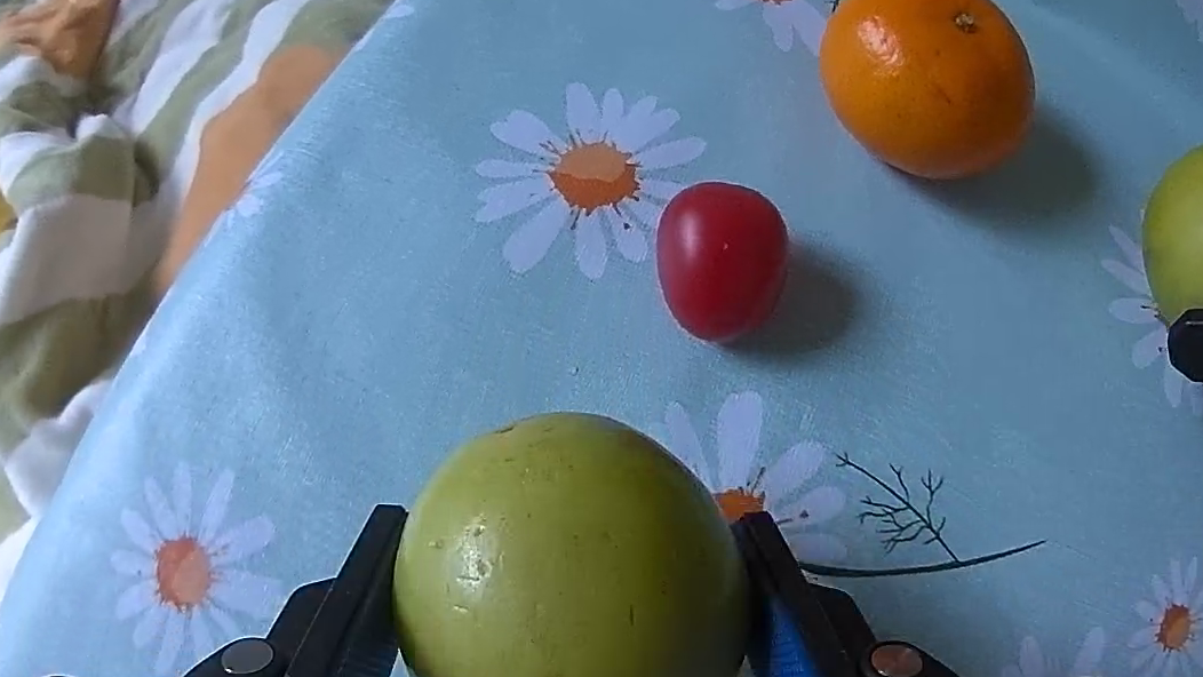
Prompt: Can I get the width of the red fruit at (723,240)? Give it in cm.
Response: about 2.9 cm

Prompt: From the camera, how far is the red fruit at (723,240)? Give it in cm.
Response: about 14.4 cm

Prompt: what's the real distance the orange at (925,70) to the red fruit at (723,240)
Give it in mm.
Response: about 67 mm

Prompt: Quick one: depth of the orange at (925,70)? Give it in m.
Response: about 0.141 m

